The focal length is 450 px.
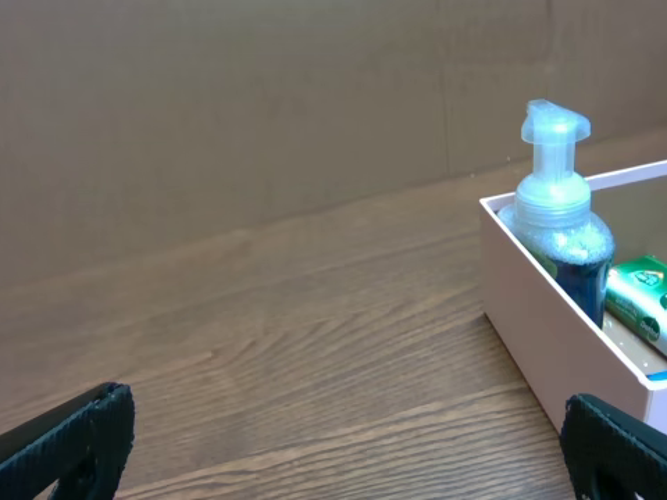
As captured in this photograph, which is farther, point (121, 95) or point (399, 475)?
point (121, 95)

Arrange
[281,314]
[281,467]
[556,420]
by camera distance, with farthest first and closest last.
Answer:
[281,314], [281,467], [556,420]

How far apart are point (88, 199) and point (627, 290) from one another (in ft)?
1.91

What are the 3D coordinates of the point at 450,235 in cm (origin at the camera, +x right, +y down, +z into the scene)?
(12.8, -1.6, 48.7)

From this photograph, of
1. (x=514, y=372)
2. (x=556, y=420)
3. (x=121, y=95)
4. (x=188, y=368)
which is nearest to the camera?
(x=556, y=420)

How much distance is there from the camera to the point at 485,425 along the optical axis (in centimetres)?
27.8

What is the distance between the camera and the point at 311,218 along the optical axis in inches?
23.65

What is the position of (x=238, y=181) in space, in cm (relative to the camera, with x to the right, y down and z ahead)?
(-12.2, -8.8, 58.4)

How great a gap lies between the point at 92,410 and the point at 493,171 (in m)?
0.61

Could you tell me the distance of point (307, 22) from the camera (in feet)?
1.68

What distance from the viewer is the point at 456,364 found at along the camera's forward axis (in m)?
0.33

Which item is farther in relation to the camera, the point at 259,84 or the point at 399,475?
the point at 259,84

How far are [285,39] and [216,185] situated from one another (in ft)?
0.64

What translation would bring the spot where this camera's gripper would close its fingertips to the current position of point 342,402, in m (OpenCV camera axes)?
(0.005, 0.074, 0.224)

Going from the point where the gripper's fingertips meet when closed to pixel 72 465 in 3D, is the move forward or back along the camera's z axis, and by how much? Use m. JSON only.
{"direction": "back", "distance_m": 0.018}

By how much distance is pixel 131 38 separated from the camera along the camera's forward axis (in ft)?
1.61

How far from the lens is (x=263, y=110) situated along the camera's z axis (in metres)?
0.55

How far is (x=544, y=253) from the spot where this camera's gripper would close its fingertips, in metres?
0.21

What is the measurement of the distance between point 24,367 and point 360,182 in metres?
0.43

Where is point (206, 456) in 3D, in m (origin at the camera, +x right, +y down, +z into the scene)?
(-0.085, 0.138, 0.303)

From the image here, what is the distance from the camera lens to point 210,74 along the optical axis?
0.52m

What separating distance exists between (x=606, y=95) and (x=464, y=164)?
215 mm

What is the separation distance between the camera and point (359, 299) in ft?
1.39

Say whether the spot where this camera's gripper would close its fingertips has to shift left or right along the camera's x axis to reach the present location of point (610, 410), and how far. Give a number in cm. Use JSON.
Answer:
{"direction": "right", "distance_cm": 4.9}

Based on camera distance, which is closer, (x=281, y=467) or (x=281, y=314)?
(x=281, y=467)

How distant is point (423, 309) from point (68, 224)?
0.46 metres

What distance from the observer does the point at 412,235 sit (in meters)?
0.51
